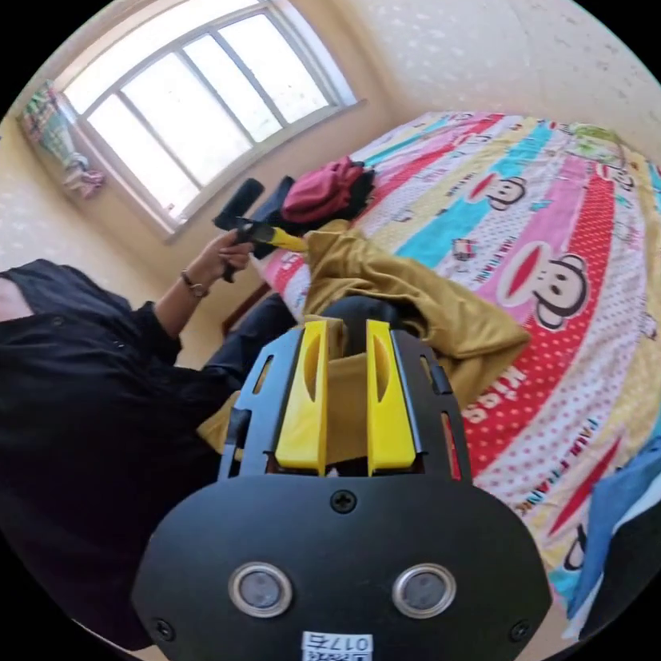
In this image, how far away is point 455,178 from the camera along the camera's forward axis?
0.567 m

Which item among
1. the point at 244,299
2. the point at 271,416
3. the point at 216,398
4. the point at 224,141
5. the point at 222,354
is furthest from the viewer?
the point at 244,299

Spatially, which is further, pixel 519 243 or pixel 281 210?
pixel 281 210

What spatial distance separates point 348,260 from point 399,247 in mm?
156

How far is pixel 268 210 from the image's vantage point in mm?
777

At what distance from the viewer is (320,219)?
2.317ft

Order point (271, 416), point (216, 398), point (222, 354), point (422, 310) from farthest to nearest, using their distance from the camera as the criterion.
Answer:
point (222, 354)
point (216, 398)
point (422, 310)
point (271, 416)

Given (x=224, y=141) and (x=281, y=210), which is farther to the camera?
(x=224, y=141)

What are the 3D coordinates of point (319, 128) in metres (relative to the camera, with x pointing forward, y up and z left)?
(1.316, 1.551, 0.110)

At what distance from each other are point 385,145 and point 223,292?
5.397ft

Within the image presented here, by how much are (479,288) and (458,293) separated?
68mm

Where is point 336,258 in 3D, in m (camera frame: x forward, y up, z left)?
(0.485, 0.160, -0.013)

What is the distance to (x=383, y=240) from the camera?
1.870 feet

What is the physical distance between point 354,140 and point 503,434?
2.091 m

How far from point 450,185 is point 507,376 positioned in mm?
621

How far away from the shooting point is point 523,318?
0.971 feet

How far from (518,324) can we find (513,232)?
0.257 meters

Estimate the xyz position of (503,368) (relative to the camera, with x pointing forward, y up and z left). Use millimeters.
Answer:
(275, -58, -262)

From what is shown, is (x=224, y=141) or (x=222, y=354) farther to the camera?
(x=224, y=141)

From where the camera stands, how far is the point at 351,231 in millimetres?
592

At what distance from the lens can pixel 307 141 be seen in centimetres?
135.6

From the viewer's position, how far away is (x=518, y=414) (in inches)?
9.26

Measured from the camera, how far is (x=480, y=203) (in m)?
0.473
